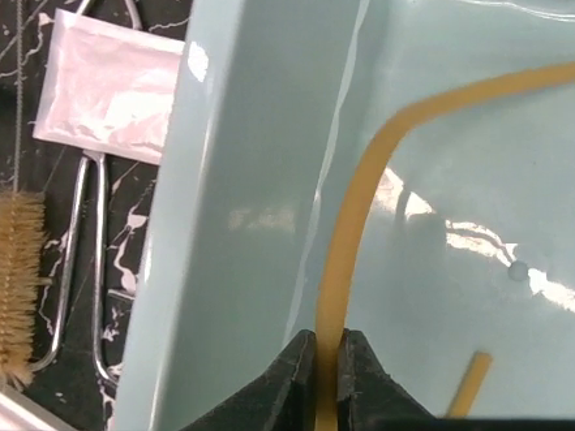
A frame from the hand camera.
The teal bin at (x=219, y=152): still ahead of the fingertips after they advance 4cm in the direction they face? No.
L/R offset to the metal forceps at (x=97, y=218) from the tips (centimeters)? 11.6cm to the left.
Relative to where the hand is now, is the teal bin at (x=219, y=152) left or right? Left.
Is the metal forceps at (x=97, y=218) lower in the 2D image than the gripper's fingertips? No.
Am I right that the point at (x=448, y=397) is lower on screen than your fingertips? Yes.
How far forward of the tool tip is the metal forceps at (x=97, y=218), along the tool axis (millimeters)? Approx. 116mm.
